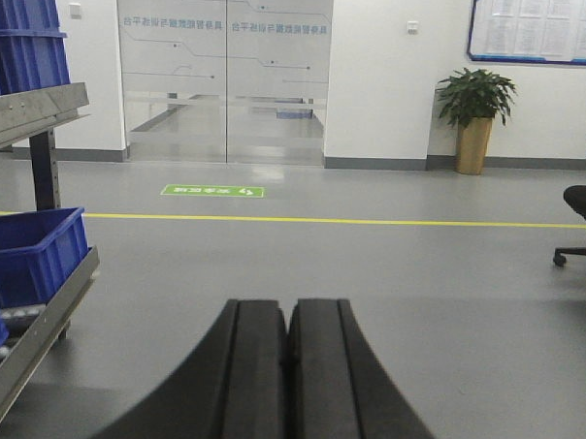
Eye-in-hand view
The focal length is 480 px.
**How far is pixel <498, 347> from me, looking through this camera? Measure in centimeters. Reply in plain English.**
The distance between the lens and pixel <498, 347> is 180.8 centimeters.

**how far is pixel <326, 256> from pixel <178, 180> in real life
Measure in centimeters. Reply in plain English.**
Between pixel <178, 180> and pixel <326, 256>, the distance is 174.8 centimeters.

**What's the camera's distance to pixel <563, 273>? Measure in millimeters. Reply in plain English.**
From the viewpoint of this photo, pixel <563, 273> is 2446 millimeters away.

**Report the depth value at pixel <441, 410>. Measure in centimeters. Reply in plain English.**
The estimated depth of pixel <441, 410> from the camera is 148.4 centimeters.

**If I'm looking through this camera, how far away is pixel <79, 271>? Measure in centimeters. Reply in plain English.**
The z-distance from the camera to pixel <79, 271> is 143.8 centimeters.

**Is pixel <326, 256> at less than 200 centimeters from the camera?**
No

